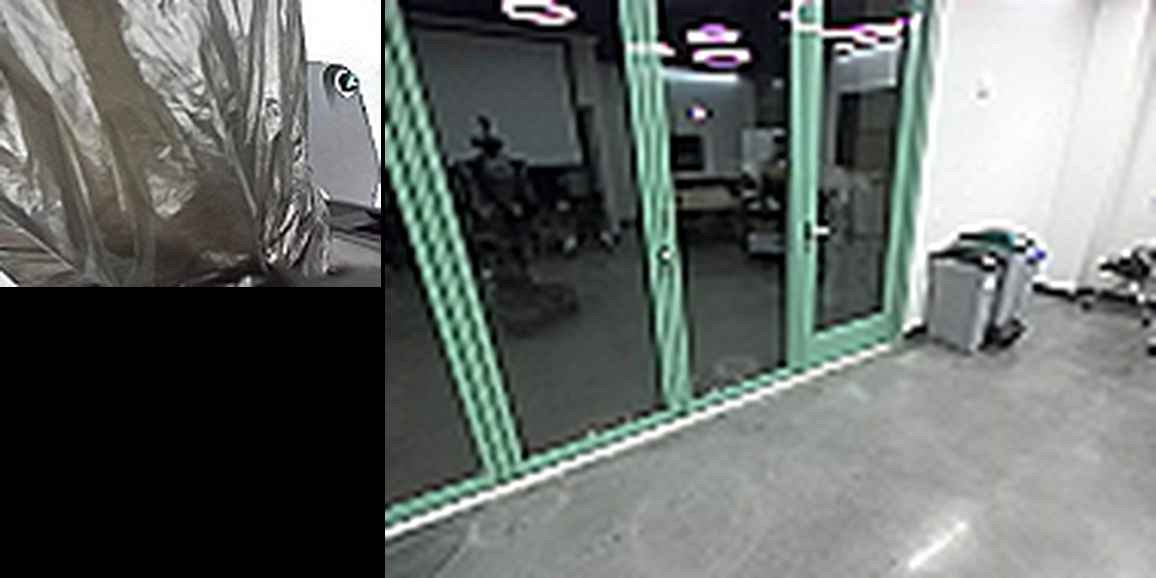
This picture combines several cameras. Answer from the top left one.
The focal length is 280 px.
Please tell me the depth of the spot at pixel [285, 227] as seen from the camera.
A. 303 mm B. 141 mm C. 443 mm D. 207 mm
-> B
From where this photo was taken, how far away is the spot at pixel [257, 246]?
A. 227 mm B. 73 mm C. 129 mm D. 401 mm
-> C
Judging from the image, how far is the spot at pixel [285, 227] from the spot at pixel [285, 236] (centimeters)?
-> 0.5 cm
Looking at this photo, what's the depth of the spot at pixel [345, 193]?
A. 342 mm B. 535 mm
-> B
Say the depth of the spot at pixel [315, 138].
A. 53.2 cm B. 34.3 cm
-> A
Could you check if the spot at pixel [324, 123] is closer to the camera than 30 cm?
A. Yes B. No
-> B
